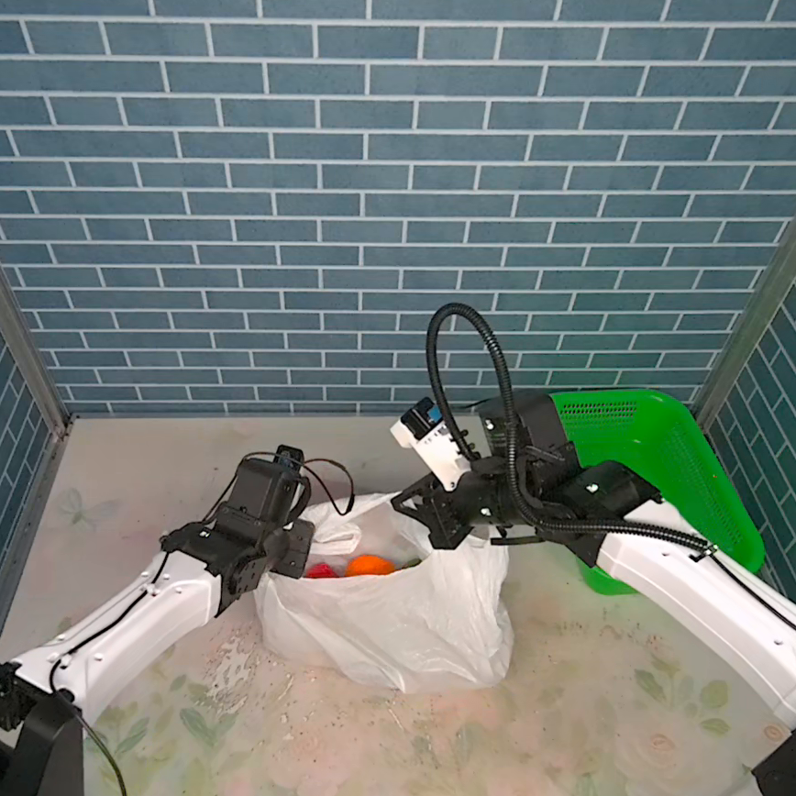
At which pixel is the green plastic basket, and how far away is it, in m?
(709, 501), 1.043 m
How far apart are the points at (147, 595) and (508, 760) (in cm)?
54.2
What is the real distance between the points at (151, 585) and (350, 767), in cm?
43.4
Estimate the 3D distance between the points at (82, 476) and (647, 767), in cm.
96.5
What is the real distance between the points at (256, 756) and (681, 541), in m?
0.596
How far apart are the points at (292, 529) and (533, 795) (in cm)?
44.1
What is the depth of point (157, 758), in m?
0.853
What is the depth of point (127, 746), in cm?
86.7
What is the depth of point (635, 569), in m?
0.537
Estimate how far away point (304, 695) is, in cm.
90.8
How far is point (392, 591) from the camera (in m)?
0.818
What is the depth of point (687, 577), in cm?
50.3
